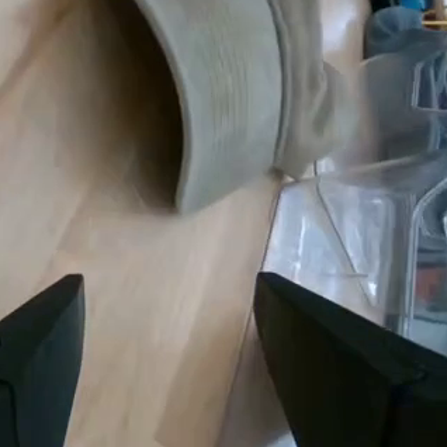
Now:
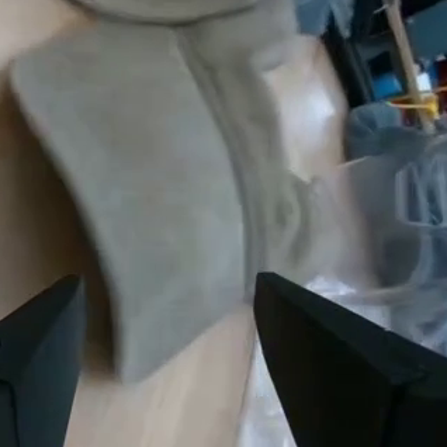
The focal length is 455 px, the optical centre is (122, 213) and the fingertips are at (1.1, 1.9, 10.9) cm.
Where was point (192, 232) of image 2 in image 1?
[242, 81]
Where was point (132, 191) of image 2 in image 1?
[200, 36]
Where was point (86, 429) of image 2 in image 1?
[144, 254]
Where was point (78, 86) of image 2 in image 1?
out of view
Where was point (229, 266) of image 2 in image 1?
[268, 119]
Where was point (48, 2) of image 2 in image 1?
out of view
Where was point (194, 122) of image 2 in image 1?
out of view
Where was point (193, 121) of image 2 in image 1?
out of view
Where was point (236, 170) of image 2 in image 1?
[279, 33]
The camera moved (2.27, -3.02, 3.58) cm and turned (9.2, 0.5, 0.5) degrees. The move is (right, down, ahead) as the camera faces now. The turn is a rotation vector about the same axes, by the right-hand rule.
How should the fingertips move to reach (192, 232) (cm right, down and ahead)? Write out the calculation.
Same point in image 1: (242, 81)
Lens distortion: small
Corrected for the turn = (242, 81) rotated by (-9.2, -0.5, -0.5) degrees = (233, 157)
Shift in y = 157 - 232 = -75 px
Pixels from centre = 157 - 213 = -56 px
Depth = (focal length × move down - pixels from centre × move ahead) / shift = (455 × (-3.02) - (-56) × 3.58) / (-75) = (-1374.1 - (-200.48)) / (-75) = -1173.62 / (-75) = 15.6 cm
Right of the camera = (x - centre x) × depth / focal length = (192 - 122) × 15.6 / 455 = 2.4 cm
Down from the camera = (y - centre y) × depth / focal length = (232 - 213) × 15.6 / 455 = 0.7 cm
From the fingertips = (right, down, depth) - fingertips = (2.4, 0.7, 15.6) - (1.1, 1.9, 10.9) = (1.3, -1.2, 4.7) cm
Is that point where the fingertips would close? no
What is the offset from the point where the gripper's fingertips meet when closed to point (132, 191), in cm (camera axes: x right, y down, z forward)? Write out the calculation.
Same point in image 1: (200, 36)
Lens distortion: small
Corrected for the turn = (200, 36) rotated by (-9.2, -0.5, -0.5) degrees = (191, 115)
Shift in y = 115 - 191 = -76 px
Pixels from centre = 115 - 213 = -98 px
Depth = (focal length × move down - pixels from centre × move ahead) / shift = (455 × (-3.02) - (-98) × 3.58) / (-76) = (-1374.1 - (-350.84)) / (-76) = -1023.26 / (-76) = 13.5 cm
Right of the camera = (x - centre x) × depth / focal length = (132 - 122) × 13.5 / 455 = 0.3 cm
Down from the camera = (y - centre y) × depth / focal length = (191 - 213) × 13.5 / 455 = -0.7 cm
From the fingertips = (right, down, depth) - fingertips = (0.3, -0.7, 13.5) - (1.1, 1.9, 10.9) = (-0.8, -2.6, 2.6) cm
Is that point where the fingertips would close? no
